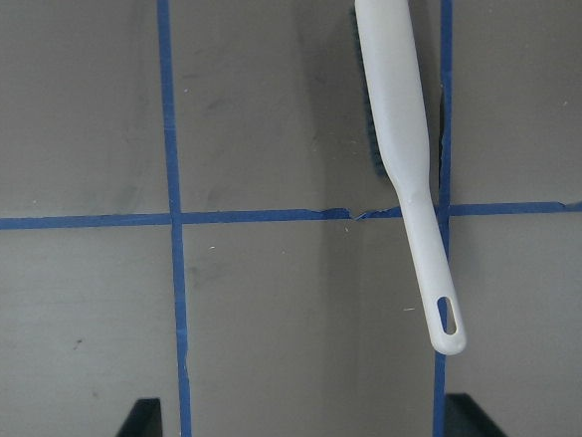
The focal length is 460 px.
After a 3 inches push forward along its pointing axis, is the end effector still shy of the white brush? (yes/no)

yes

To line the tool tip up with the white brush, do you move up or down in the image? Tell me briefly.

Up in the wrist-cam view.

